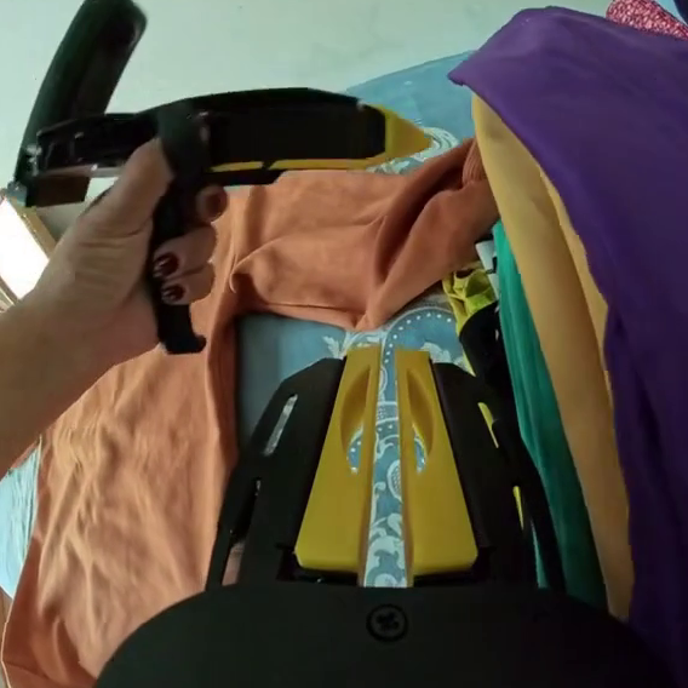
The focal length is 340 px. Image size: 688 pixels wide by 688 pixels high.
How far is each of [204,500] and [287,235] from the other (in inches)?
11.00

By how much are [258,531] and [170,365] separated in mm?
380

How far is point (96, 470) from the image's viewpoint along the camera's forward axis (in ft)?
1.202

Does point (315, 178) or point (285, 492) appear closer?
point (285, 492)

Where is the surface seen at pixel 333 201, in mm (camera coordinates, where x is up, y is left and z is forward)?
(170, 15, 387)

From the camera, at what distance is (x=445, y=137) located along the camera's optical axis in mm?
386

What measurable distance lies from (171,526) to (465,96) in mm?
673

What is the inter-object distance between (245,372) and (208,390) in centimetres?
4.1

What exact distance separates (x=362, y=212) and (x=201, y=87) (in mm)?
536

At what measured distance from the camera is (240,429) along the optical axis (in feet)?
1.016

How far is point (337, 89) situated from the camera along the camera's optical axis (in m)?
0.585

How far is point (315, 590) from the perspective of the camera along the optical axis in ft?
0.156

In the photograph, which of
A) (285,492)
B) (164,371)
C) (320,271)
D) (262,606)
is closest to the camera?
(262,606)

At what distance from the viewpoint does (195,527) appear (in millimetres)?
276

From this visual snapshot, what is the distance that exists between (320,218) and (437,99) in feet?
0.968

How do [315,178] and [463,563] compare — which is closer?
[463,563]

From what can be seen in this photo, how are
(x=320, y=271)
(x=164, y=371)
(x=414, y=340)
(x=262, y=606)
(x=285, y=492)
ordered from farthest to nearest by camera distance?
(x=164, y=371) → (x=320, y=271) → (x=414, y=340) → (x=285, y=492) → (x=262, y=606)

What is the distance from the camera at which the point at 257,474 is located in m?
0.075

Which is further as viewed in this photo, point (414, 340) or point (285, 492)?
point (414, 340)

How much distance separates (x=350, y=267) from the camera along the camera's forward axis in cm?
31.0

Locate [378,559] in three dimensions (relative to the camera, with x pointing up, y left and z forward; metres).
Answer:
(-0.148, -0.020, 0.204)

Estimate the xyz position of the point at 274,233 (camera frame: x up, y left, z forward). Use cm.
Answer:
(13.5, 8.7, 40.0)

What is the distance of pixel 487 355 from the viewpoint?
19.5 centimetres
